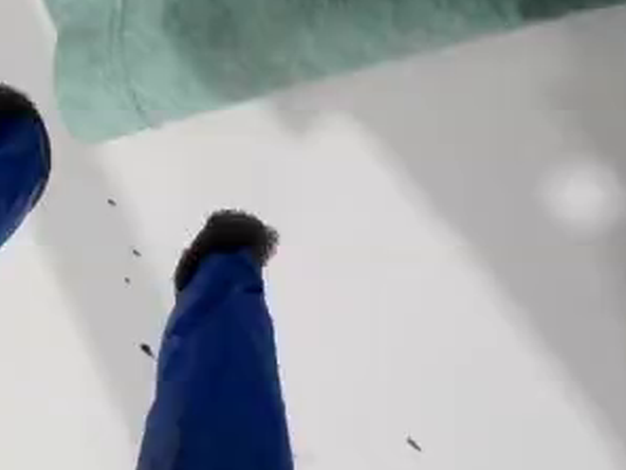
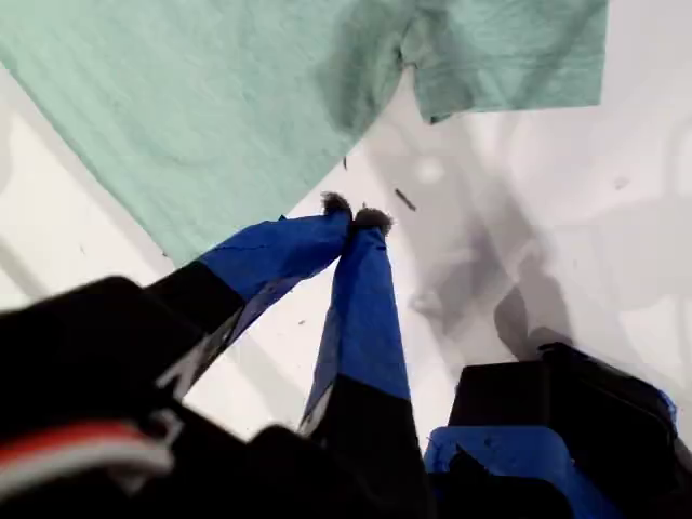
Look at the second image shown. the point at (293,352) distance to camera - 35 centimeters
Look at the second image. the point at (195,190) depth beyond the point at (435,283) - 5 centimeters
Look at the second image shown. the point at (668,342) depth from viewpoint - 25 centimeters
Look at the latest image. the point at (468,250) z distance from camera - 26 centimeters
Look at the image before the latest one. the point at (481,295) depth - 21 centimeters
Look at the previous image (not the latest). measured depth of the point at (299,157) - 21 centimeters
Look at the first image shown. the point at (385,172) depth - 20 centimeters
